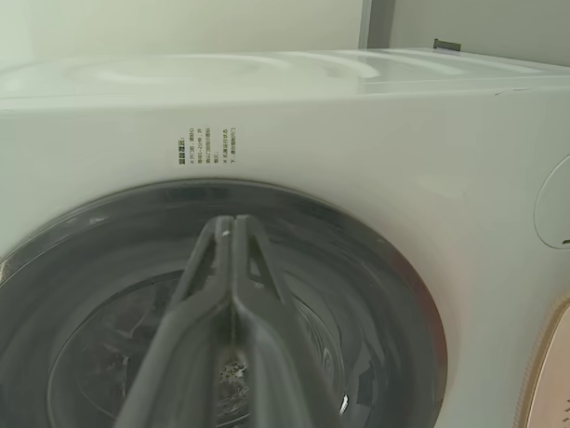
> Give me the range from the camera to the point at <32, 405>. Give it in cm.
42.4 cm
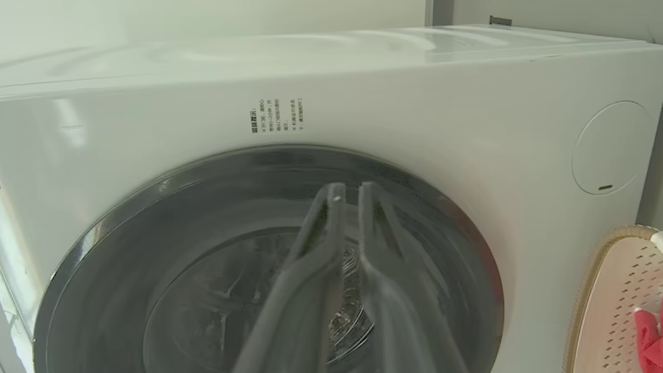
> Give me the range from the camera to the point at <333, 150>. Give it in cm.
39.3 cm
